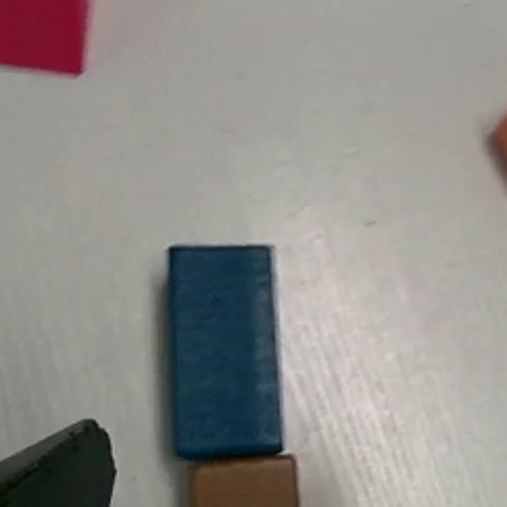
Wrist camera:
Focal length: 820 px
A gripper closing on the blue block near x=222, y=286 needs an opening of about 28 mm.
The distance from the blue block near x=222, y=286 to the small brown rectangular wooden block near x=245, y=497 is 58 mm.
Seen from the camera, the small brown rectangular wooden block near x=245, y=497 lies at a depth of 220 mm.
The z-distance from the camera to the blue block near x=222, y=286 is 228 mm.
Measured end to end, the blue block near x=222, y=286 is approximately 58 mm.
